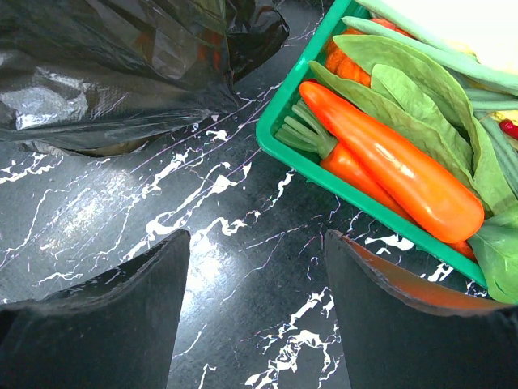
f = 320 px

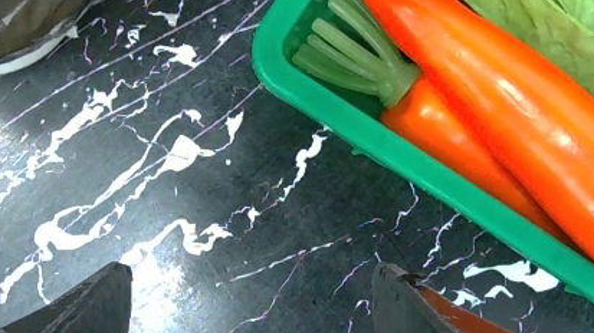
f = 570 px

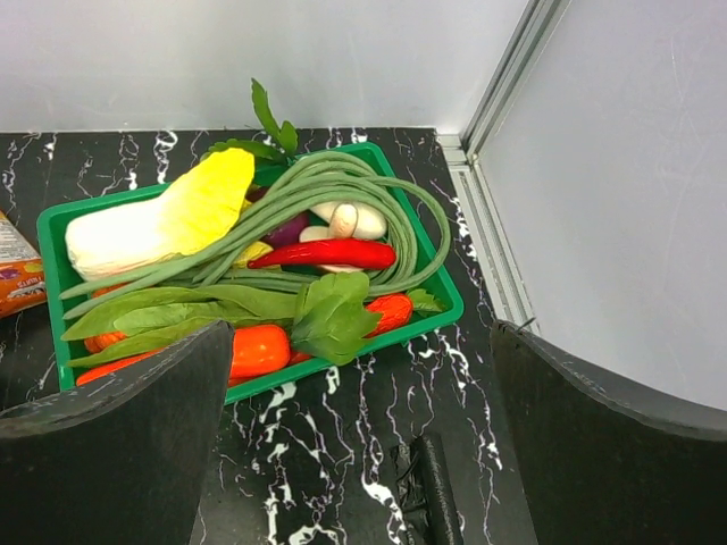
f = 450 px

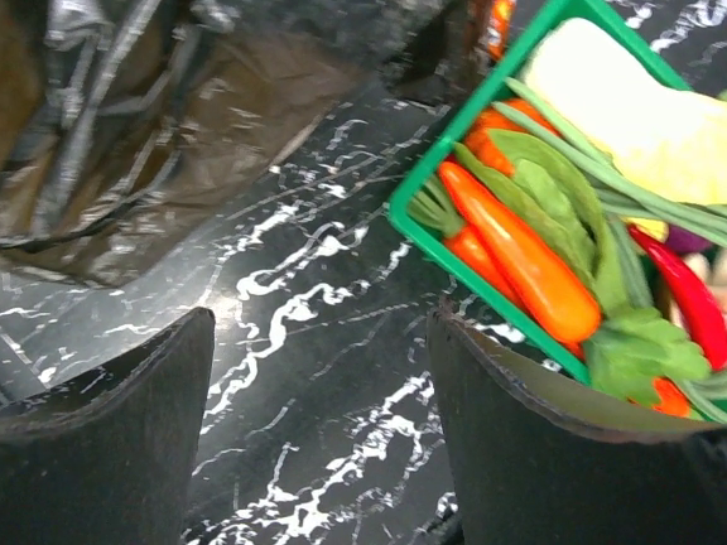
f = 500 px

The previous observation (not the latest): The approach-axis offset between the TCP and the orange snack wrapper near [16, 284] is 7.5 inches.
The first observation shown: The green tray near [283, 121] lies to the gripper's right.
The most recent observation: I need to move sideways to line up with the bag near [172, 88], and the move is 1.6 inches to the left.
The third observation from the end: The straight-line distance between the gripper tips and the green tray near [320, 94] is 3.7 inches.
